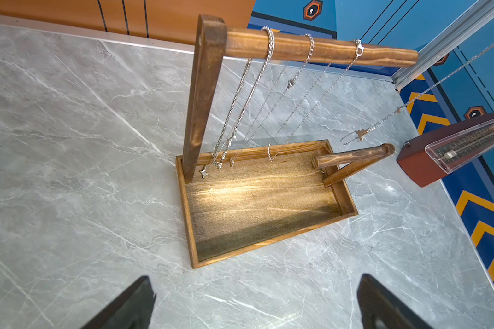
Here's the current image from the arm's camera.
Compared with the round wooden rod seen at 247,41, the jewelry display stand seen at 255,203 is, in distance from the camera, farther.
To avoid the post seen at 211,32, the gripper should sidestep right.
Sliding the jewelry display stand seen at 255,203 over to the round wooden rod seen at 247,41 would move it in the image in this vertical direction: up.
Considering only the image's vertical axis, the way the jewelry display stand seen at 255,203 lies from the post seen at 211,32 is down.
